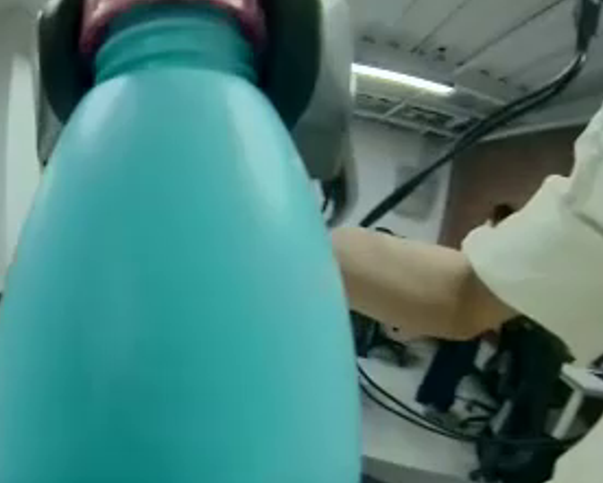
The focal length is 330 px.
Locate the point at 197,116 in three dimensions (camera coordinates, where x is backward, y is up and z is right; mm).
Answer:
(-66, 26, -20)

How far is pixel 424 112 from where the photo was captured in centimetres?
516.4

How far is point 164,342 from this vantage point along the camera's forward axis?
0.048m

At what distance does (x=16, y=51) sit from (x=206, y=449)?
13.132ft

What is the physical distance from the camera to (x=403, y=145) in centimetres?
559.4

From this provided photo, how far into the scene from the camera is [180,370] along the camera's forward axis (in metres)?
0.047

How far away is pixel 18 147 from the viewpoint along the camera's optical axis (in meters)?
2.516

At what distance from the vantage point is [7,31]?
7.328 ft

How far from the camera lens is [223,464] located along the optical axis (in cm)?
4.6

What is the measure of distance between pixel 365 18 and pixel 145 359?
380.8 cm

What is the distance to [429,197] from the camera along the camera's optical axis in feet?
18.850

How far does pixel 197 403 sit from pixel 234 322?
0.015 meters

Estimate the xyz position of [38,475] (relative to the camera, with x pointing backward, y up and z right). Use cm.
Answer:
(-3.7, -4.3, -4.4)

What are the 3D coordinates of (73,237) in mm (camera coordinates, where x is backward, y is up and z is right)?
(-51, 2, -41)

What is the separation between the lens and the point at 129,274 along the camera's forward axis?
0.050 metres
